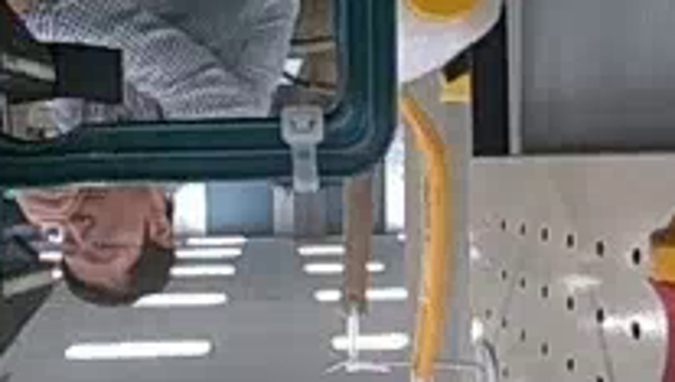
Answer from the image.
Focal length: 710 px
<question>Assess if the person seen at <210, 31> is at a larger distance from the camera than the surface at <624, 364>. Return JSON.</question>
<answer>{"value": true}</answer>
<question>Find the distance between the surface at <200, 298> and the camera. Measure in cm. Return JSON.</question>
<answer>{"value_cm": 396.1}</answer>
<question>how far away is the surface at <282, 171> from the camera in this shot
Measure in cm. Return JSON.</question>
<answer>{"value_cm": 14.4}</answer>
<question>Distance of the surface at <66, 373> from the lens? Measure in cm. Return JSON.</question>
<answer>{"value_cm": 358.6}</answer>
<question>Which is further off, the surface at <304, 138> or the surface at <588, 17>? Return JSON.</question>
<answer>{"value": "surface at <588, 17>"}</answer>
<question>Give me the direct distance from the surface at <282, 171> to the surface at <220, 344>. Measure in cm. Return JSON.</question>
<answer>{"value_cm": 372.9}</answer>
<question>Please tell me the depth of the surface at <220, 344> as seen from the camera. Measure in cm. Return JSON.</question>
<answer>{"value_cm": 373.3}</answer>
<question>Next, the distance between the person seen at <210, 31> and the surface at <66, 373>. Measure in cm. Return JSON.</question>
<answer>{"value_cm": 287.6}</answer>
